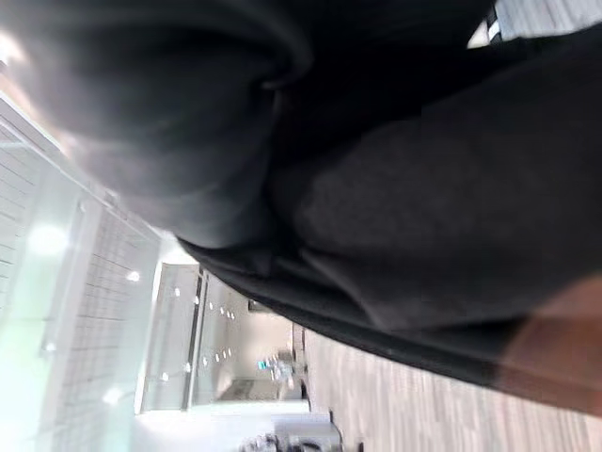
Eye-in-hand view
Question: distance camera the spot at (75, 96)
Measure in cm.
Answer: 7.9 centimetres

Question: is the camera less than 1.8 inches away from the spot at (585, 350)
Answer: no

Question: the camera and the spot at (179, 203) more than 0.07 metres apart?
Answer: yes

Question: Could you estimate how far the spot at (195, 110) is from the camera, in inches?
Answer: 3.5 inches

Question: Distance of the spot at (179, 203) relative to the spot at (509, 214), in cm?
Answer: 11.8 centimetres

